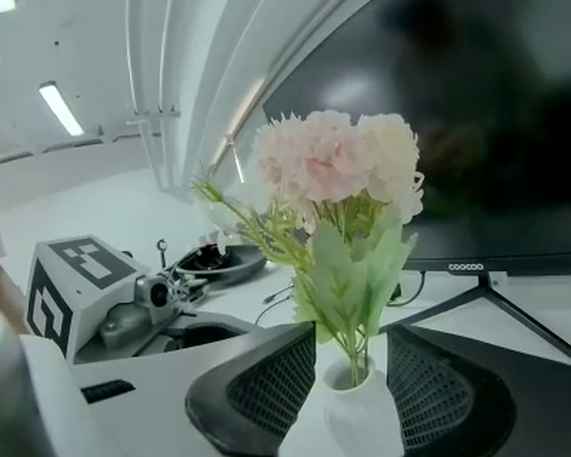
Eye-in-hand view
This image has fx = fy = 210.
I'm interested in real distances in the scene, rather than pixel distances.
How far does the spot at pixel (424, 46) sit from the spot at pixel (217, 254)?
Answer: 110.5 centimetres
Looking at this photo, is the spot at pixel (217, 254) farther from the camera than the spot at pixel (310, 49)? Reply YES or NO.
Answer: YES
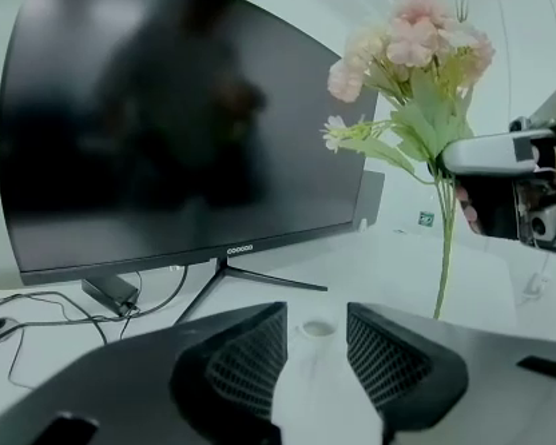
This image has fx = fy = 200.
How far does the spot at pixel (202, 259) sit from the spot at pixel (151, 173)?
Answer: 13.7 centimetres
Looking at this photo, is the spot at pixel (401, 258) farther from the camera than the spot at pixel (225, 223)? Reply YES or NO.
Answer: YES
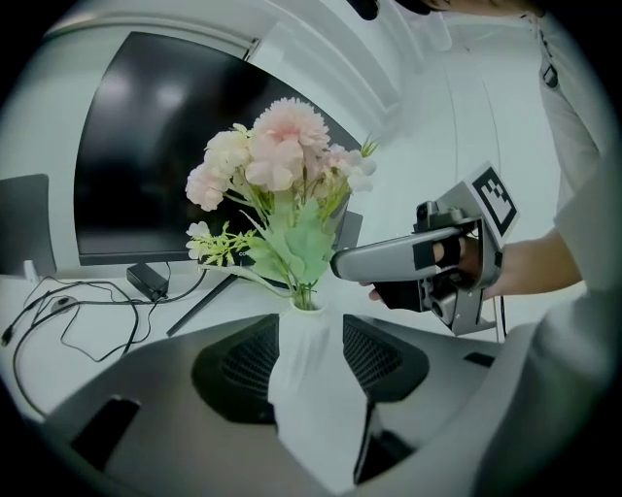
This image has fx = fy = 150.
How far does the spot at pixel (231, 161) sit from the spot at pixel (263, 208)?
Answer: 5.2 centimetres
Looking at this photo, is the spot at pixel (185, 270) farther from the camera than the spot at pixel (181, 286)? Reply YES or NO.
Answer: YES
